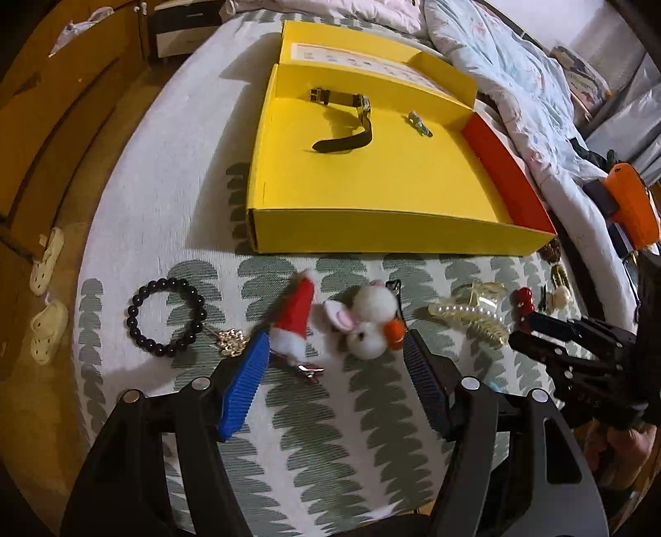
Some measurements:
By my estimate, the spot at pixel (210, 348) is 0.161 meters from the camera.
Between the spot at pixel (485, 222) and the spot at pixel (441, 78), the one closer to the camera is the spot at pixel (485, 222).
Between the spot at pixel (485, 222) and the spot at pixel (542, 211), the distance is 0.146 meters.
The spot at pixel (166, 194) lies at roughly 0.194 meters from the camera.
Depth comparison of the spot at pixel (340, 438) and the spot at pixel (542, 211): the farther is the spot at pixel (542, 211).
The camera's distance to the spot at pixel (177, 303) comes out to 0.166 meters.
Between the spot at pixel (210, 348) and the spot at pixel (340, 438), the distance is 0.115 meters.
